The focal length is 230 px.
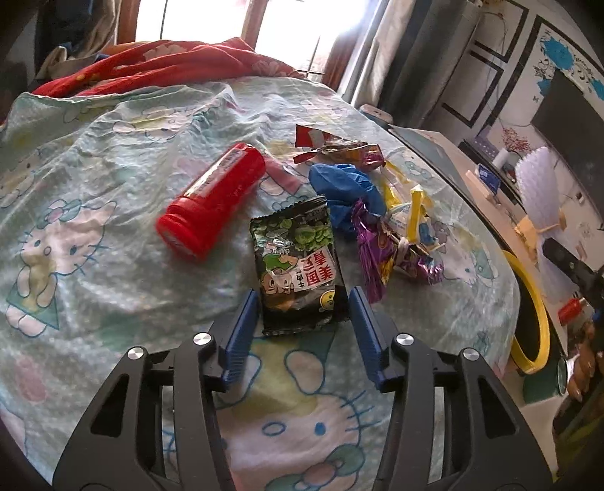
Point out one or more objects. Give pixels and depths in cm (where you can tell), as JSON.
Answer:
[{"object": "green snack packet", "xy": [298, 264], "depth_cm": 11.7}, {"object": "bedsheet", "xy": [94, 295]}]

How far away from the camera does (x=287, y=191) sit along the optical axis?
18.0 centimetres

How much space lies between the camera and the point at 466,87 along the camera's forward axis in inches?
59.15

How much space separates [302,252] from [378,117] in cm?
181.0

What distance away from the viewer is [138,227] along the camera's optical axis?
0.396ft

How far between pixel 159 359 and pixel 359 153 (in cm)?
22.8

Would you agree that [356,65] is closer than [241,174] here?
No

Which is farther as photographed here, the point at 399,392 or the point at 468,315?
the point at 468,315

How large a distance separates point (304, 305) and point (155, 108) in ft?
0.947

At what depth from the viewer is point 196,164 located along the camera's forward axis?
0.169m

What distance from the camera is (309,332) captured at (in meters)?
0.117

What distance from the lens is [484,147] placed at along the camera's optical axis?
155.9 cm

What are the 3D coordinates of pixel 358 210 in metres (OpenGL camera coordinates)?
(0.037, 0.020, -0.151)

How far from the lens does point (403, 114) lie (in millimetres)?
1909

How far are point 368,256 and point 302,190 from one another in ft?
0.254

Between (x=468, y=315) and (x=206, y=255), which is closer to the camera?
(x=206, y=255)

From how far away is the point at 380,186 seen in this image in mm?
224

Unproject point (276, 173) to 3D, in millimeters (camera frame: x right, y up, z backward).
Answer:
(-21, 55, -186)
